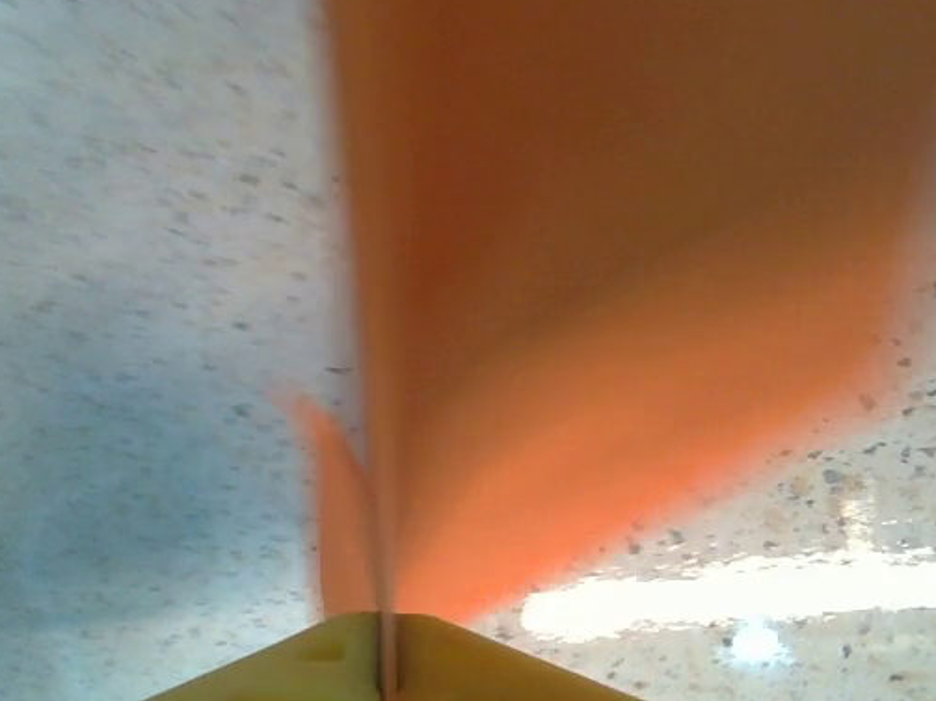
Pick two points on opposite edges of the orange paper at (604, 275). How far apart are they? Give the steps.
Physical size ≈ 10.8 cm
Opposite edges: (356, 275), (903, 275)
Size in pixels = 903 - 356 = 547 px
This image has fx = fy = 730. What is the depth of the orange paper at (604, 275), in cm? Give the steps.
Depth = focal length · physical size / size in pixels = 730 · 10.8 / 547 = 14.4 cm
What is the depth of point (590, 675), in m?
0.178
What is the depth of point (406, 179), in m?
0.150
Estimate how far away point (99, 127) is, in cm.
21.3
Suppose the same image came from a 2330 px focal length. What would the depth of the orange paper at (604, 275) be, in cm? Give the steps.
Depth = focal length · physical size / size in pixels = 2330 · 10.8 / 547 = 46.0 cm
